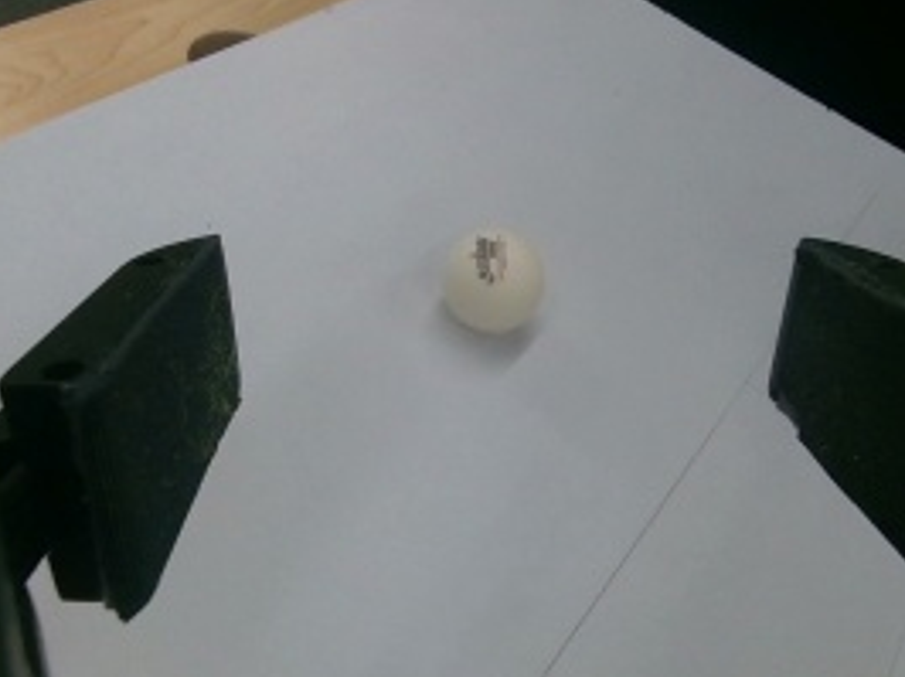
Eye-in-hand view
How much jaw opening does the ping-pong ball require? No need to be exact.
4 centimeters or so.
